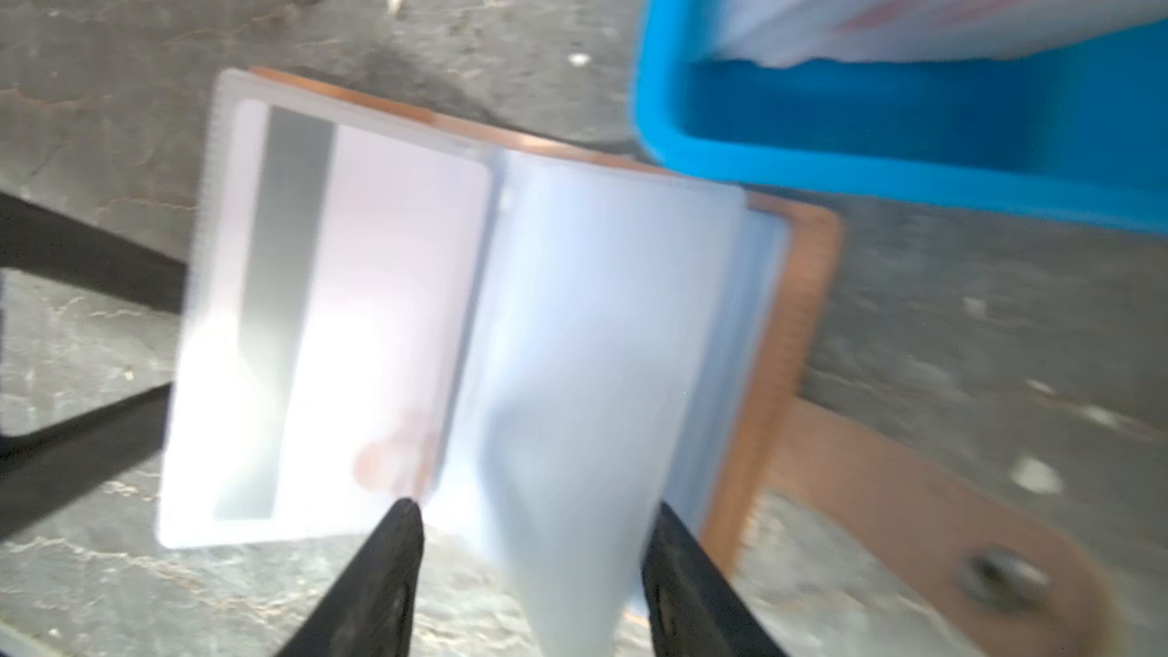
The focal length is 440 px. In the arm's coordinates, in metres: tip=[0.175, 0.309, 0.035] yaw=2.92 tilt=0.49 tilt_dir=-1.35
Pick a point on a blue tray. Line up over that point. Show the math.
Blue tray: at (1060, 133)
Where the gripper would land: (561, 465)
Gap right in the image: about 0.105 m
Gap up in the image: about 0.078 m
Image right, in the arm's axes = (cos(yaw), sin(yaw)) = (cos(2.92), sin(2.92)) = (-0.976, 0.220)
Image up, in the arm's axes = (-sin(yaw), cos(yaw)) = (-0.220, -0.976)
Move = gap right * image right + gap up * image up = 0.105 * (-0.976, 0.220) + 0.078 * (-0.220, -0.976) = (-0.120, -0.053) m
Target = tip + move = (0.175, 0.309) + (-0.120, -0.053) = (0.055, 0.256) m
Length of the move = sqrt((-0.120)^2 + (-0.053)^2) = 0.131 m
Lined up already (within 0.02 m)? 0.131 >= 0.02, so no
